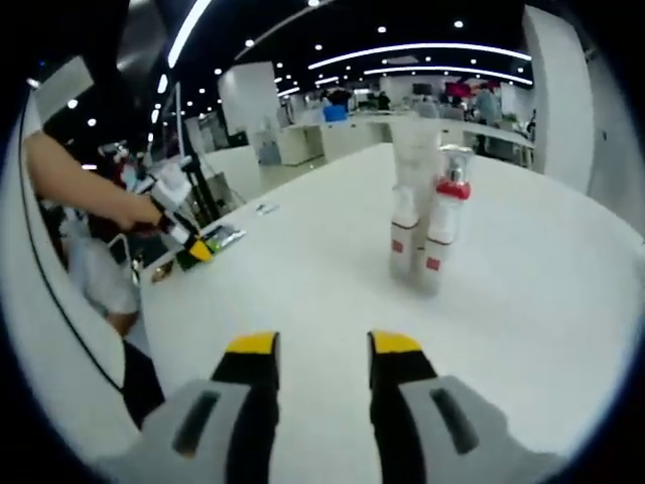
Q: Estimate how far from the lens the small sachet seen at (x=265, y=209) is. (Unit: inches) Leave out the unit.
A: 20.3
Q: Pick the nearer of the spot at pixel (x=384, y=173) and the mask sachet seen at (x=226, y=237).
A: mask sachet seen at (x=226, y=237)
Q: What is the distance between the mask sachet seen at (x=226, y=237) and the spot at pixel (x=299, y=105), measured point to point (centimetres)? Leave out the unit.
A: 549.4
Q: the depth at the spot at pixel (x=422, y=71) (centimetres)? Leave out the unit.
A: 373.2
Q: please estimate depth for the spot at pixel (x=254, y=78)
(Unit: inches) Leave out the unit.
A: 130.8
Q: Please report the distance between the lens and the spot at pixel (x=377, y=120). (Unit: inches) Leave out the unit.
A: 92.4
